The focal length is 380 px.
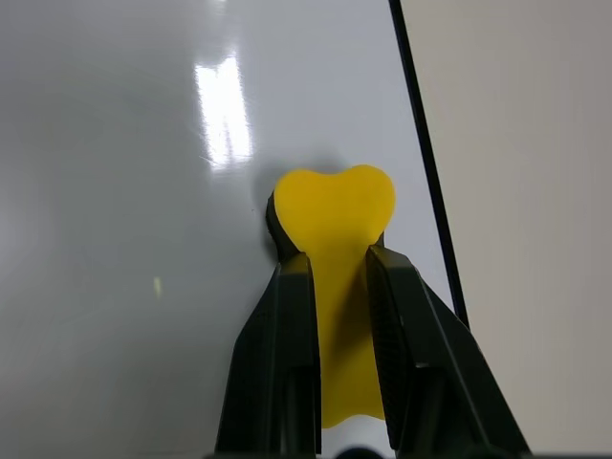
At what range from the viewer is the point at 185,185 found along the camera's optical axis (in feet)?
0.33

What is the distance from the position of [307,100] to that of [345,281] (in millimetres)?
55

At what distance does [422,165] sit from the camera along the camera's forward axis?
122mm

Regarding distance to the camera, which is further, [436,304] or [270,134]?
[270,134]

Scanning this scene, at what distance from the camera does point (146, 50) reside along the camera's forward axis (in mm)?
101

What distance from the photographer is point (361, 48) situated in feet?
0.39

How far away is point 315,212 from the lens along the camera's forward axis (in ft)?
0.32

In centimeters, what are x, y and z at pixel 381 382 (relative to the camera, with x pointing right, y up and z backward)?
(1.7, -3.3, -8.0)

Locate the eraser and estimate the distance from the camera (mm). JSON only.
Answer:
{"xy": [334, 240], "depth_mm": 97}

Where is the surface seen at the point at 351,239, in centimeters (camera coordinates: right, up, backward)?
(1.3, -0.3, -9.8)

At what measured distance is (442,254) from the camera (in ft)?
0.40

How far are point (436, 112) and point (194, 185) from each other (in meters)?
0.08

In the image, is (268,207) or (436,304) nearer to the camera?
(436,304)

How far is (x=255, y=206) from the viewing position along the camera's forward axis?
108mm

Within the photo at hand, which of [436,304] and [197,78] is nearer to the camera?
[436,304]

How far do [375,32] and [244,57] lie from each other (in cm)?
4.4

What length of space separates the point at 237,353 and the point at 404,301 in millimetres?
32

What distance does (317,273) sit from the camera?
3.75 inches
